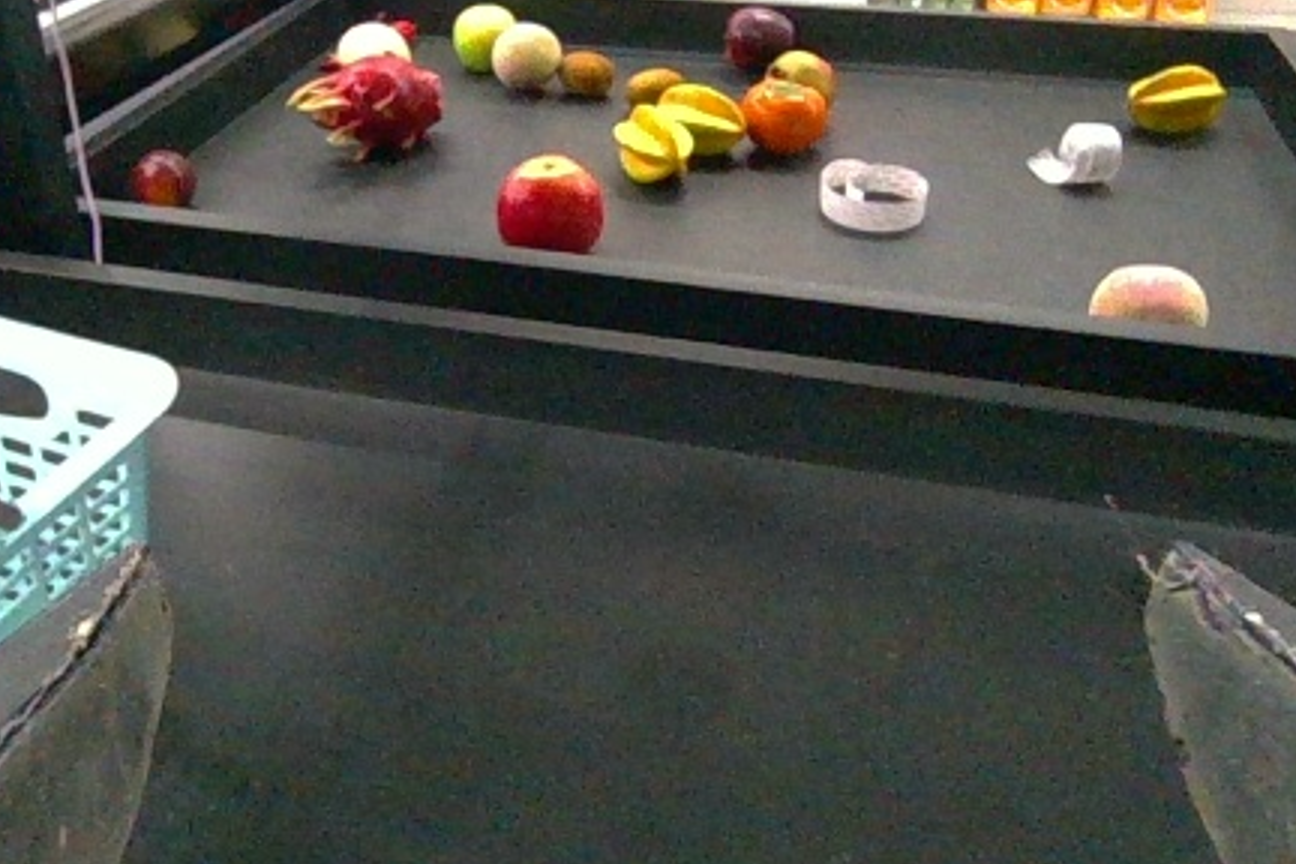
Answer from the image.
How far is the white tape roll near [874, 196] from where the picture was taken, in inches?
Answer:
43.7 inches.
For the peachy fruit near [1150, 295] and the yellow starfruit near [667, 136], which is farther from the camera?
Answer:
The yellow starfruit.
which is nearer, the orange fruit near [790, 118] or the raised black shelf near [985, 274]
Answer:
The raised black shelf.
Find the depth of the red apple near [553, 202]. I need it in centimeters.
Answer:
102.1 centimeters.
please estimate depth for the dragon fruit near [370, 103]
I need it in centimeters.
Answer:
119.8 centimeters.
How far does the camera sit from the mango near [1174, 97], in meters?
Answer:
1.225 meters.
